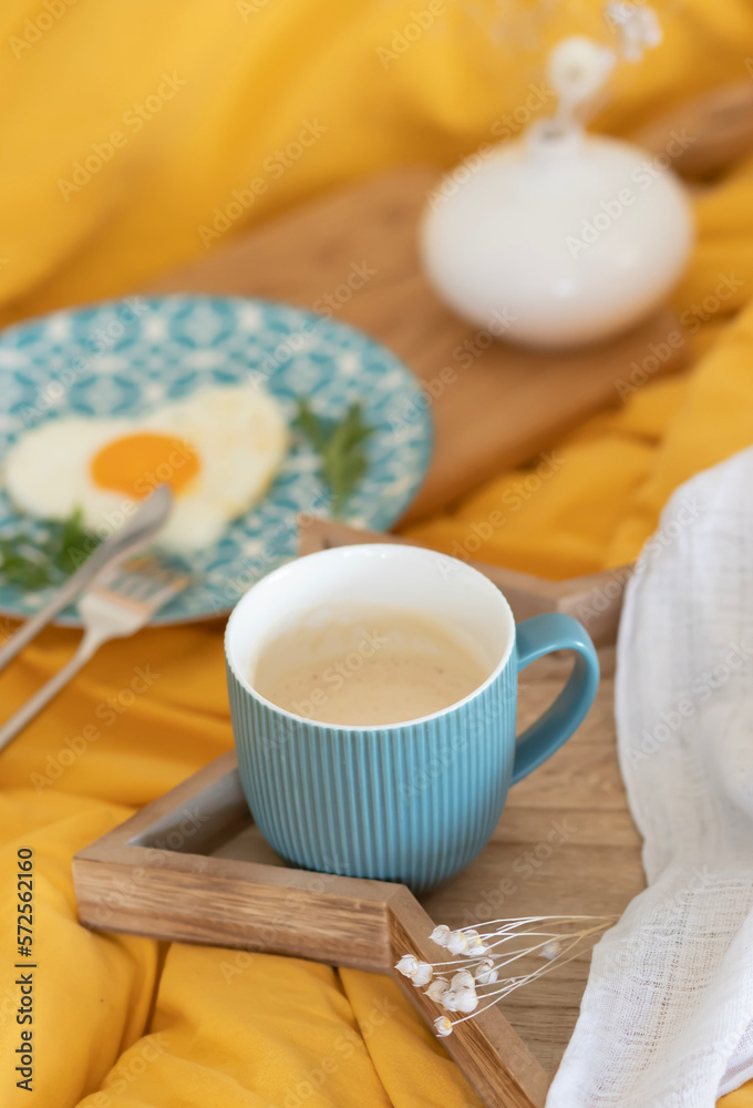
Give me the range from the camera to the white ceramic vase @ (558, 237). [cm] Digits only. 75.3
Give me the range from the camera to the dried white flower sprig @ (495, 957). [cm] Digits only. 52.5
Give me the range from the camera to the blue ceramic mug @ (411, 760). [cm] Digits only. 49.8
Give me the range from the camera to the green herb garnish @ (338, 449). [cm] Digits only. 74.6
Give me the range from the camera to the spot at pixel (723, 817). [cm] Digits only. 54.7
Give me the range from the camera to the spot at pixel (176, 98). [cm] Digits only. 90.8
